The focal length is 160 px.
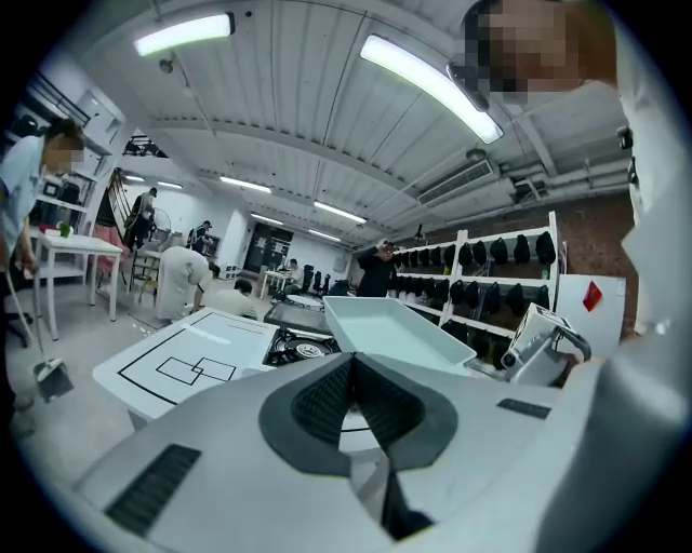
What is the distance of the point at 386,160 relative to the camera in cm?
208.9

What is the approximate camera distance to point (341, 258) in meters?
5.143

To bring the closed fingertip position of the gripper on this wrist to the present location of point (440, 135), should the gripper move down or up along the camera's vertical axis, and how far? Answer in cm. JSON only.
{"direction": "up", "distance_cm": 166.4}

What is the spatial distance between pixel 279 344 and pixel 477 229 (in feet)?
9.470

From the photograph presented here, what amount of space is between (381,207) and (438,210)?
1.416 metres

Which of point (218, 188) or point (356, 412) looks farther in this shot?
point (218, 188)

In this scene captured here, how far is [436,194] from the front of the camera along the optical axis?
2.119m

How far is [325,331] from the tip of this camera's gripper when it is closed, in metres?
1.234

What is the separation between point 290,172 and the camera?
9.728ft

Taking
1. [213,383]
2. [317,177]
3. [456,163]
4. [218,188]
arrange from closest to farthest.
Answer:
[213,383] → [456,163] → [317,177] → [218,188]

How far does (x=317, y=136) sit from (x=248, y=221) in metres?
3.992

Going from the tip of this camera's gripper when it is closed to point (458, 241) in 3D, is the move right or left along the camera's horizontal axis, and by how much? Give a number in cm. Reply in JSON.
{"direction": "right", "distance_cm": 127.8}

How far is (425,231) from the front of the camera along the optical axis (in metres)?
3.251

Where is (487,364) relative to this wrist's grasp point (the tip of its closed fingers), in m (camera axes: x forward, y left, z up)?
(0.939, -1.173, -0.709)

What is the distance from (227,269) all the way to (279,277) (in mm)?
2242

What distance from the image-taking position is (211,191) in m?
3.719

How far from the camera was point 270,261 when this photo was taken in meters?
4.886

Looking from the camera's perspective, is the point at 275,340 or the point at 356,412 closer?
the point at 356,412

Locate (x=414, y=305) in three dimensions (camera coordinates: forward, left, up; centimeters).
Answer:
(227.0, -95.5, -42.9)

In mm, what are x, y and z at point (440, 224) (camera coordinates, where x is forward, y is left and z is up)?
(2779, -1726, 979)

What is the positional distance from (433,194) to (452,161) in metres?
0.577

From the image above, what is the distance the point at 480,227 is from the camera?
6.709 ft

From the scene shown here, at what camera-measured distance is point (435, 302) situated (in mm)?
2295

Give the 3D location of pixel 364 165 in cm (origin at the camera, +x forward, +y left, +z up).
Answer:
(224.0, -24.4, 170.4)

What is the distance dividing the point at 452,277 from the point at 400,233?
107.29 inches

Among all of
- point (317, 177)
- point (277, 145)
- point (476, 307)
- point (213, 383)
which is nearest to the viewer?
point (213, 383)

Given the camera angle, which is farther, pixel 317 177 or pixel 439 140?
pixel 317 177
